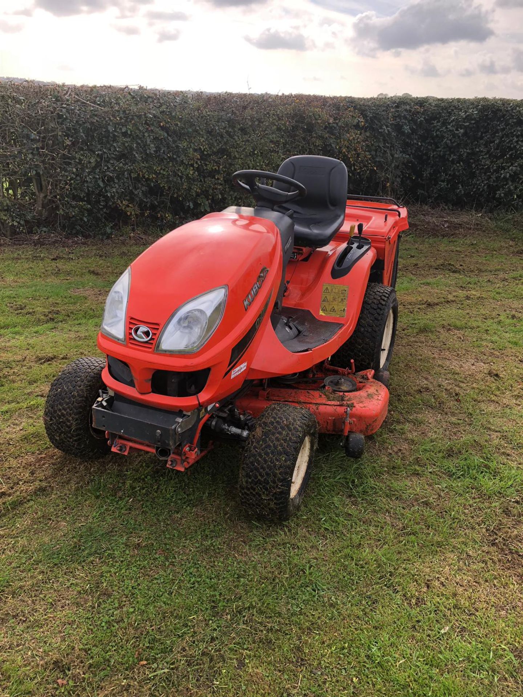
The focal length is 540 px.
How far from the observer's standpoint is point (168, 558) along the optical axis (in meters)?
2.33

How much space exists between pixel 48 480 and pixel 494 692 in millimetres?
2157

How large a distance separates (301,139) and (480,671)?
8.17 metres

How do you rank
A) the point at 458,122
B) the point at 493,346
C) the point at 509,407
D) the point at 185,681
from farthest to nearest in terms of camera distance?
the point at 458,122 → the point at 493,346 → the point at 509,407 → the point at 185,681

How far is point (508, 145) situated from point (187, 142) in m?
5.41

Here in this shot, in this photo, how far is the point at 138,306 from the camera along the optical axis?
234 centimetres

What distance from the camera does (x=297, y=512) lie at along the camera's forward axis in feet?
8.64

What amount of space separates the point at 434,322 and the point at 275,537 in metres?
3.37

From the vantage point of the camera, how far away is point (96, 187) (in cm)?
734

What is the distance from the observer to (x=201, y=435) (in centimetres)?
291

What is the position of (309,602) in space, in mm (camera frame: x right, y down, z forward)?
(192, 1005, 2150)

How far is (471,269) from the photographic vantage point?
7.06m

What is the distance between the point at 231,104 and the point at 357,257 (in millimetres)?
5461

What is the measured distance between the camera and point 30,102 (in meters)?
6.82

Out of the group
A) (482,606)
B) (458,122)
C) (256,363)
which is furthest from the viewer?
(458,122)

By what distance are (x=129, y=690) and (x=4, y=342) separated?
331 centimetres

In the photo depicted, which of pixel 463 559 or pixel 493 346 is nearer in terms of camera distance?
pixel 463 559

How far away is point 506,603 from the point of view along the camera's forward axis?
7.23 feet

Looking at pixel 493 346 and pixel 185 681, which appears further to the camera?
pixel 493 346

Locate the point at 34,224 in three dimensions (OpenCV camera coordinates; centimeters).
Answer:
(-313, -171, 750)

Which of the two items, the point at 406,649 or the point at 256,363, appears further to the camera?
the point at 256,363

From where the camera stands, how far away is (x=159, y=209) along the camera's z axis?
8.03 metres

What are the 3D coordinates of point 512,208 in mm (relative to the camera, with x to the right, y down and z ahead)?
(4358, -2423, 9445)
